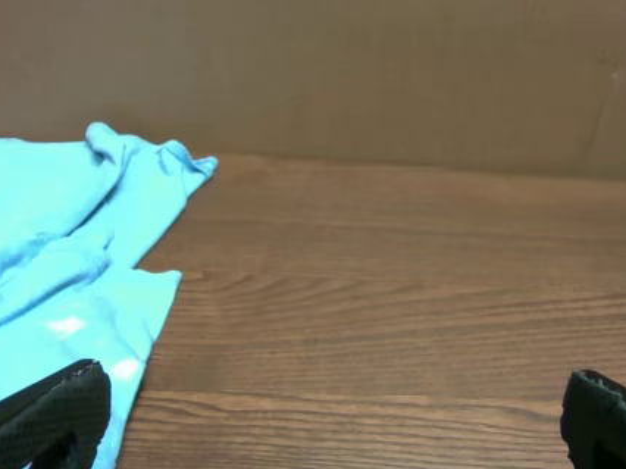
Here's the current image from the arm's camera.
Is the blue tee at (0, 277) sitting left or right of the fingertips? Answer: Left.
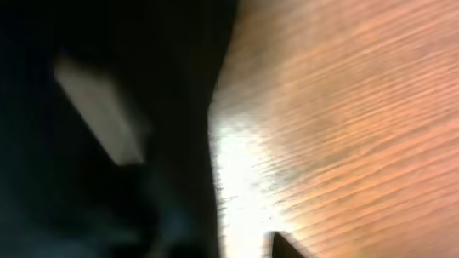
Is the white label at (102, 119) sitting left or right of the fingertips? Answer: Left.
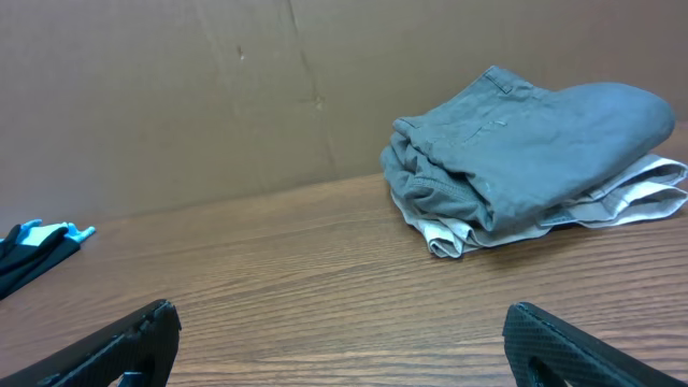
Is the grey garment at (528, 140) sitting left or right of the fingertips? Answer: Right.
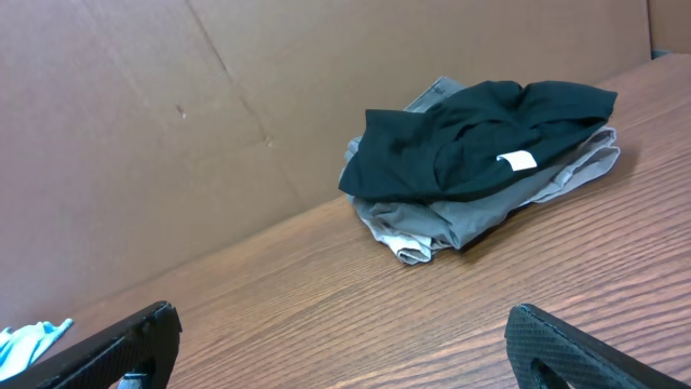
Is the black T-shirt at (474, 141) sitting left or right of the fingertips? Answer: Right.
